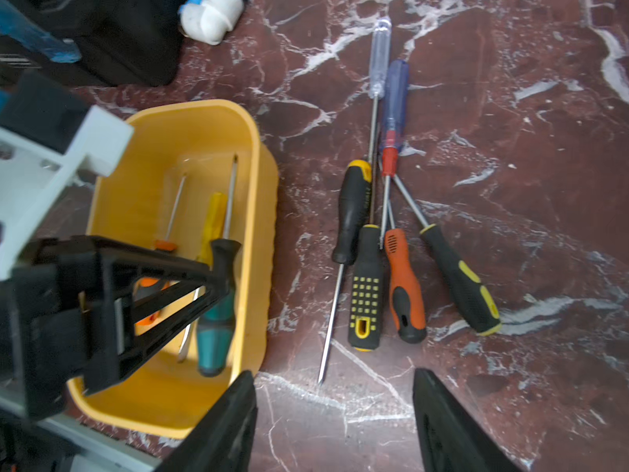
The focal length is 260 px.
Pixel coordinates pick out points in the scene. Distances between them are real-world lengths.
The vector from point (428, 36) to point (596, 327) has a length of 27 cm.
Seen from the camera, point (190, 383) lies at a depth of 26 cm.
In the comparison between point (428, 36) and point (603, 251), the closer to the camera is point (603, 251).
The distance between the camera and point (158, 418) comes out to 21 cm.
